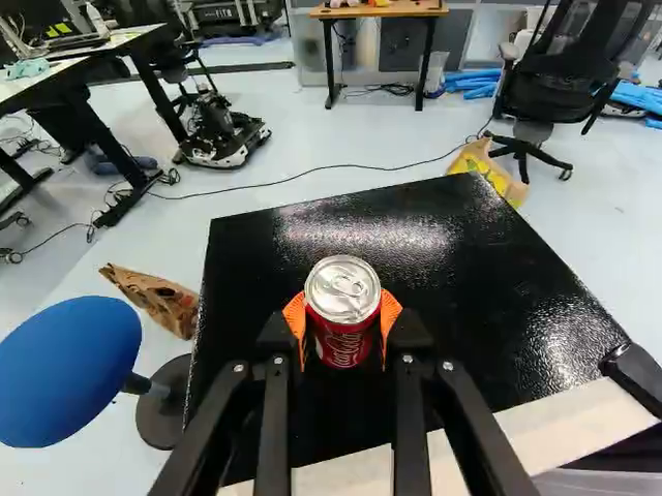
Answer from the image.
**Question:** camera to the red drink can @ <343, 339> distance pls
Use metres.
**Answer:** 0.19

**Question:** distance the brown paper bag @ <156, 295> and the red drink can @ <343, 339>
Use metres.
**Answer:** 0.97

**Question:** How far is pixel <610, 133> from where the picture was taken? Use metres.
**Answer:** 1.97

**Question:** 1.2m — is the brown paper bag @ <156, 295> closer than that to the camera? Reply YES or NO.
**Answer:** YES

